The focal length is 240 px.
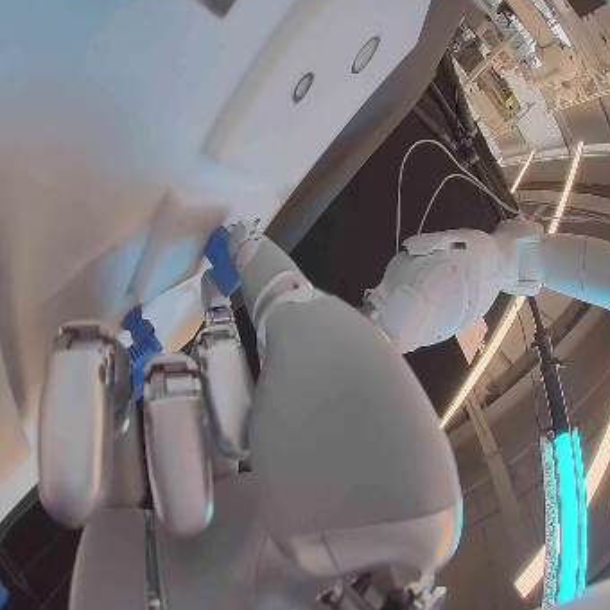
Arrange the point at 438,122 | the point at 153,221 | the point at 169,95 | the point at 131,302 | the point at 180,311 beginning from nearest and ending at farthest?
the point at 169,95
the point at 153,221
the point at 131,302
the point at 180,311
the point at 438,122

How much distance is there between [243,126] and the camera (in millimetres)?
81

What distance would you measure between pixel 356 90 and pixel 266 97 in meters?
0.094

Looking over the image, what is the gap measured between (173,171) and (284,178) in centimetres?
10.5

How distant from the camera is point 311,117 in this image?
121 millimetres

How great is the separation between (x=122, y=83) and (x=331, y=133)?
16.3 cm

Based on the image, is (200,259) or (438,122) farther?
(438,122)

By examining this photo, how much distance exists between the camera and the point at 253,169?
0.118m

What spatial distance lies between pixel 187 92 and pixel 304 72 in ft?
0.166

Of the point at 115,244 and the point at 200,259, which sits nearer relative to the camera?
the point at 115,244

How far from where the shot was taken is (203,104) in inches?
2.47

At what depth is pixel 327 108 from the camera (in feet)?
0.420

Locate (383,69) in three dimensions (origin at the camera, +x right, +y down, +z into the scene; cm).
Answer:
(5.8, -13.2, 13.7)

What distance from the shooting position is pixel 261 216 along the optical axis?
180 millimetres

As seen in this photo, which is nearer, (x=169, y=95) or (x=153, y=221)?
(x=169, y=95)

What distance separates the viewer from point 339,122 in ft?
0.547

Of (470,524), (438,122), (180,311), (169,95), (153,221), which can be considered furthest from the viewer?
(470,524)

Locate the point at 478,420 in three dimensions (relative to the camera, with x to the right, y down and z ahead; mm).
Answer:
(1936, 972, 2187)

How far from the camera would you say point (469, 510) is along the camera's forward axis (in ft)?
6.400

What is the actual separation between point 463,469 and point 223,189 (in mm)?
3202

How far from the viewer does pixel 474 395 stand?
238.0 cm

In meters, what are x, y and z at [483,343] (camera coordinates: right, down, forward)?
(0.965, 0.148, 1.111)
